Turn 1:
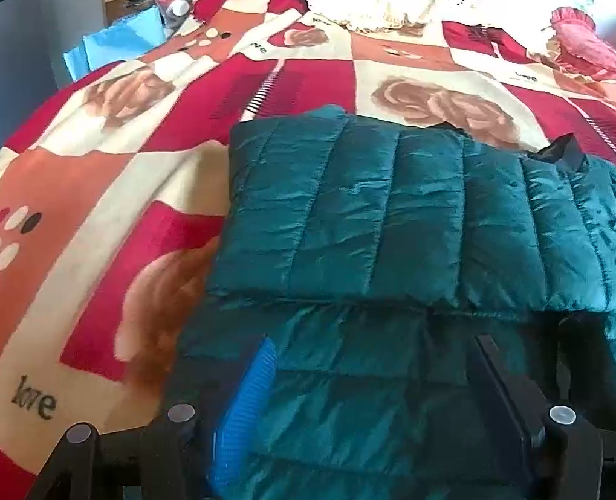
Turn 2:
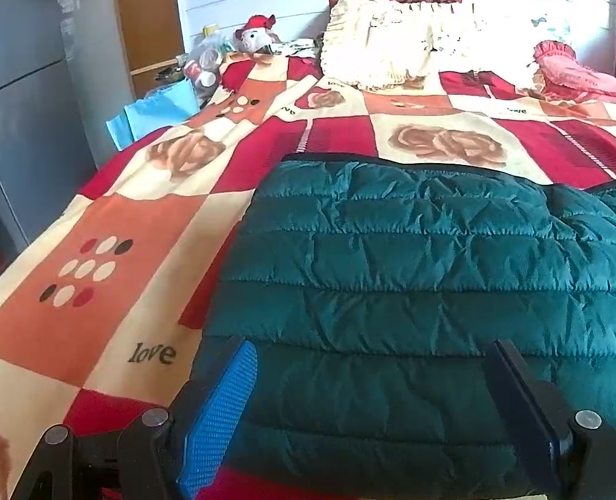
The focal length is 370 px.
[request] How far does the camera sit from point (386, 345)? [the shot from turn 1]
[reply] Roughly 187 millimetres.
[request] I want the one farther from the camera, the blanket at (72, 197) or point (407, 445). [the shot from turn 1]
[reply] The blanket at (72, 197).
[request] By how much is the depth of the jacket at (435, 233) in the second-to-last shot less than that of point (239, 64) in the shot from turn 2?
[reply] 868 millimetres.
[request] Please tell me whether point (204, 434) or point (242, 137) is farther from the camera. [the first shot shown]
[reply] Point (242, 137).
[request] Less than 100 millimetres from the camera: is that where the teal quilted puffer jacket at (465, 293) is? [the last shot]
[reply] No.
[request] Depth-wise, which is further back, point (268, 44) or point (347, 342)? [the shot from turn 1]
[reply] Point (268, 44).
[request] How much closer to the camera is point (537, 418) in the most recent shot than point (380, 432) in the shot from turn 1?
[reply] 89 millimetres.
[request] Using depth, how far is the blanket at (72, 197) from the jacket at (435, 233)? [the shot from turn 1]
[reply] Roughly 376 millimetres.
